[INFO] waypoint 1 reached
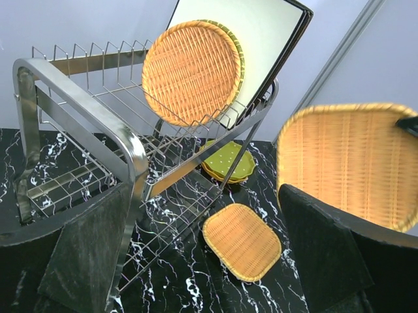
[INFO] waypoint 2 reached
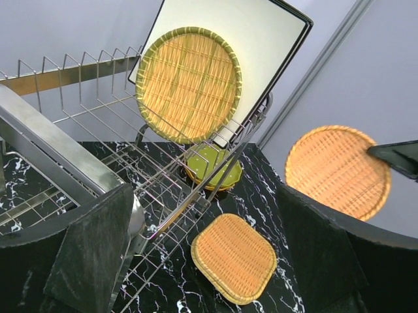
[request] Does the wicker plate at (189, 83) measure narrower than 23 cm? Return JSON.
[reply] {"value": true}
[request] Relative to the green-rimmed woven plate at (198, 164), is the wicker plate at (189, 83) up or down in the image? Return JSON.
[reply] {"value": "up"}
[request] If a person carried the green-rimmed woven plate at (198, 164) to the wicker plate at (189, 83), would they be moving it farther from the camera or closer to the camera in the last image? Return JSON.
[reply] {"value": "closer"}
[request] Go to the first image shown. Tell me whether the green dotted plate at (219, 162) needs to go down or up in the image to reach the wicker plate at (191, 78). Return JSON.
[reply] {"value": "up"}
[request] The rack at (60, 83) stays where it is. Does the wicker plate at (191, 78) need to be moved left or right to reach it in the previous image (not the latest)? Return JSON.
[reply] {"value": "left"}
